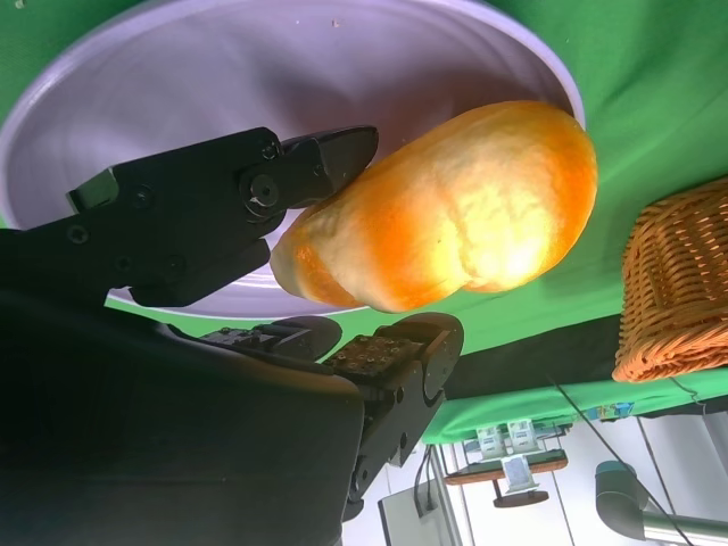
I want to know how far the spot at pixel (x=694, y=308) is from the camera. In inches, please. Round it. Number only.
8

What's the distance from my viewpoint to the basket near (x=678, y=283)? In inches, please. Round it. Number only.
9

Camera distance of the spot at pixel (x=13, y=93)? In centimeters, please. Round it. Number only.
12

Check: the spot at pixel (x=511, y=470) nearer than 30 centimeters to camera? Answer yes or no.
no

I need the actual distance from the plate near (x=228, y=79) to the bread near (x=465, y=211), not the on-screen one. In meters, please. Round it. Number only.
0.08

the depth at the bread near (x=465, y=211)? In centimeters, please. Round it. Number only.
11

